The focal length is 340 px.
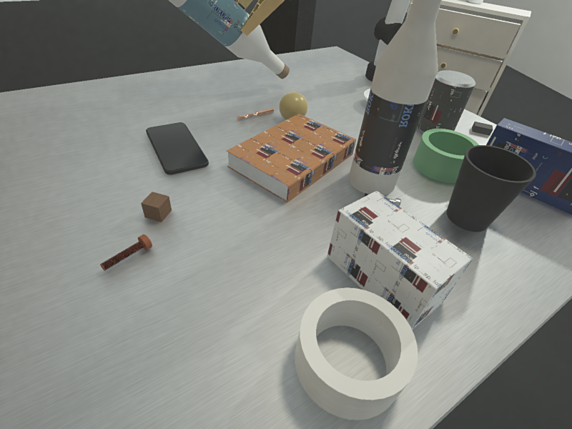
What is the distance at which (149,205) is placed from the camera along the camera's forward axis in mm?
443

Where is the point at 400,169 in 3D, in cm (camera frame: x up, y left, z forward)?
(6.8, -17.1, 51.6)

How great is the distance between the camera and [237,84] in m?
0.805

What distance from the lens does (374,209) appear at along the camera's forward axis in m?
0.388

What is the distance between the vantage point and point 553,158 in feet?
1.704

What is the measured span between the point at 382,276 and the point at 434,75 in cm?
25.6

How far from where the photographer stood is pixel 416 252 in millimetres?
344

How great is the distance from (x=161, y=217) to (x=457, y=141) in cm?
51.2

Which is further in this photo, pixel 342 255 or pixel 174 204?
pixel 174 204

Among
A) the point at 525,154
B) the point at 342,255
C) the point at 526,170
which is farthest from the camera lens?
the point at 525,154

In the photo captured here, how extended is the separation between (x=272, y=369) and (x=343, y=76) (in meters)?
0.781

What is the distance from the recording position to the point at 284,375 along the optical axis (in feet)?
1.063

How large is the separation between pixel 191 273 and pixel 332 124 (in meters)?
0.441

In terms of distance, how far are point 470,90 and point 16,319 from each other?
0.743m

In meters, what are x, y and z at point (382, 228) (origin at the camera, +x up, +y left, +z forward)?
(-0.015, -0.102, 0.366)

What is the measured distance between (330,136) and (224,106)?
10.05 inches

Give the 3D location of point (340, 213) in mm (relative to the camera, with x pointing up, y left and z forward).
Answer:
(1, -61, 381)

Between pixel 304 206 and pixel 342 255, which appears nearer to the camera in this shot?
pixel 342 255

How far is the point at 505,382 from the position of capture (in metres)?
1.011

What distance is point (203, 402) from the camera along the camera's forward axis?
0.301 m

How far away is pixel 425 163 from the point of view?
0.579 m

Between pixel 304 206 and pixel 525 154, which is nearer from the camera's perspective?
pixel 304 206

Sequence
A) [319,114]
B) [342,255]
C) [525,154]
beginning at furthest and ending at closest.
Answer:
[319,114] → [525,154] → [342,255]
